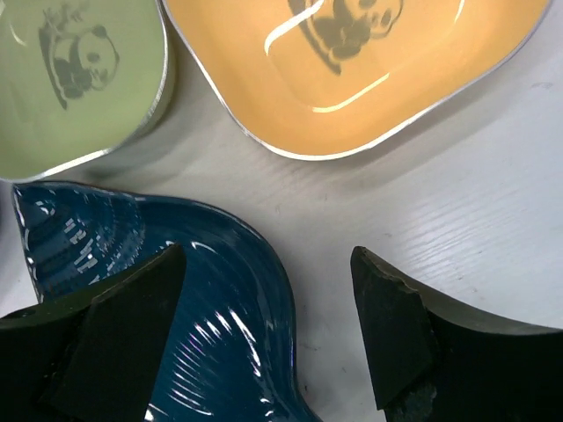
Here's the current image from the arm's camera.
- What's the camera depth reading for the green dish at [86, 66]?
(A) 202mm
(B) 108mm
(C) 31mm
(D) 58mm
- (A)
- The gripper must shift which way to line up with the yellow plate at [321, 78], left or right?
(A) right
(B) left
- (A)
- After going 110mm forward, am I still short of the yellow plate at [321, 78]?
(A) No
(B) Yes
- (A)
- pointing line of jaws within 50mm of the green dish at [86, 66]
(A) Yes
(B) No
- (B)
